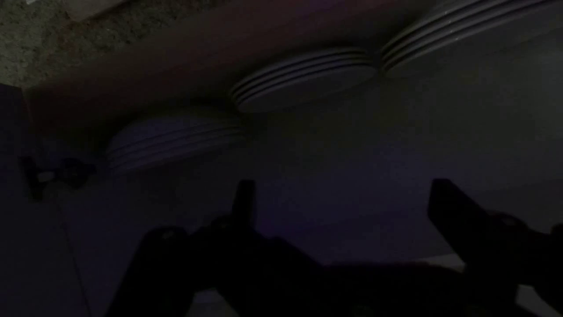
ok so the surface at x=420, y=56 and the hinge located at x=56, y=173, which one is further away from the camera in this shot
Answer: hinge located at x=56, y=173
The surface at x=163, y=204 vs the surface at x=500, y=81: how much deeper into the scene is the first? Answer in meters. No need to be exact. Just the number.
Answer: 0.16
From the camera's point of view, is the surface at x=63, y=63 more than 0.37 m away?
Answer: Yep
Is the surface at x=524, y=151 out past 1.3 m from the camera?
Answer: Nope
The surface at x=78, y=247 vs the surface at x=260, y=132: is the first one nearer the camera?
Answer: Yep
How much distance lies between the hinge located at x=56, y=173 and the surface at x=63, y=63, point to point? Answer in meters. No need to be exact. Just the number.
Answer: 0.45
